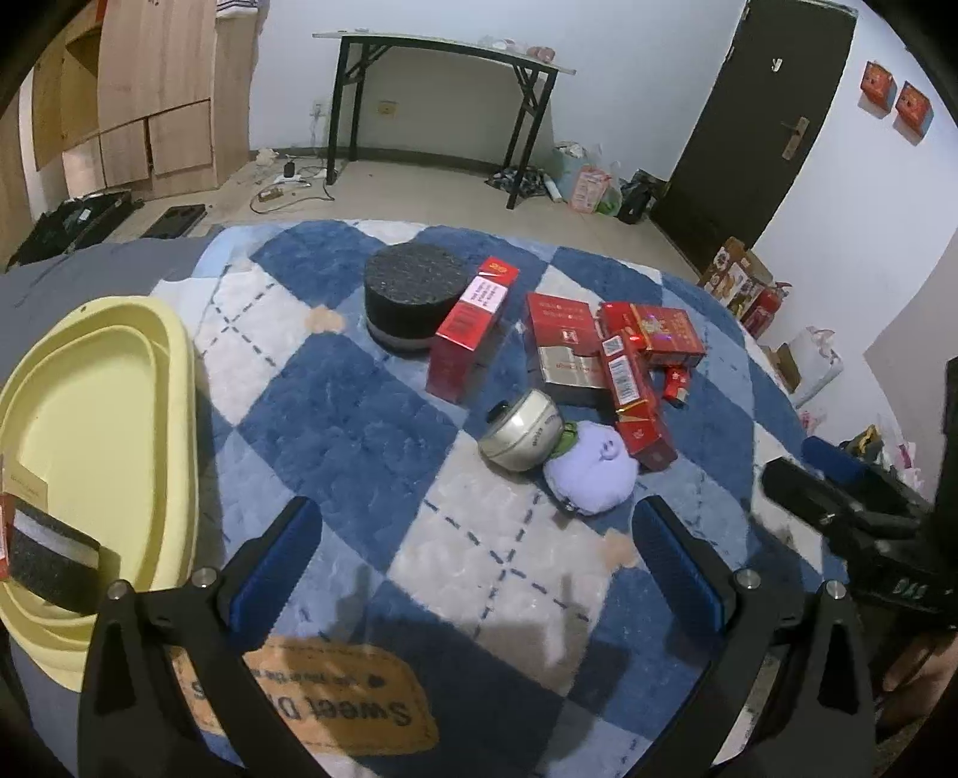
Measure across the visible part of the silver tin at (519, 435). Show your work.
Actual size ≈ 5.2 cm
Endpoints: (482, 457), (559, 413)
Size in pixels = √((559 − 482)² + (457 − 413)²) = 89 px
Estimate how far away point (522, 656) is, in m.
0.165
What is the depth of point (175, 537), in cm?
12.3
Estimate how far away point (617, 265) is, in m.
0.381
